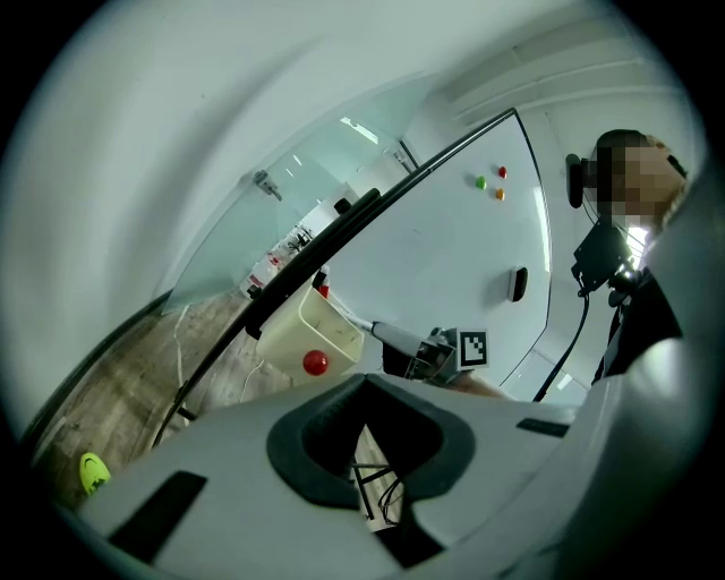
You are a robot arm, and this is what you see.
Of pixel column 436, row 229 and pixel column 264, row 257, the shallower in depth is pixel column 436, row 229.
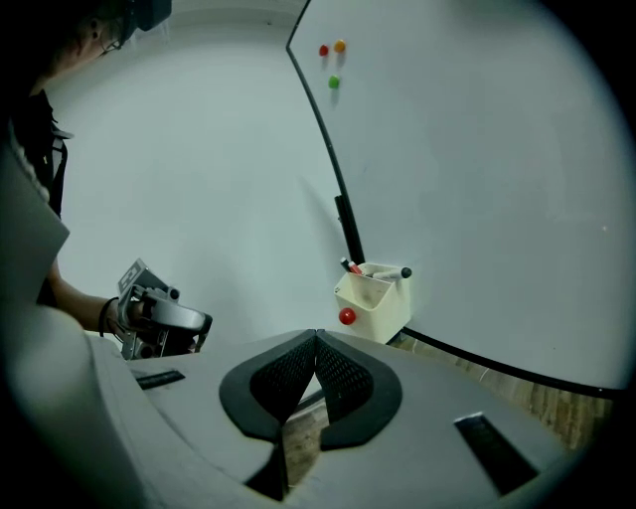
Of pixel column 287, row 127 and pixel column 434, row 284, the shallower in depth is pixel column 434, row 284.
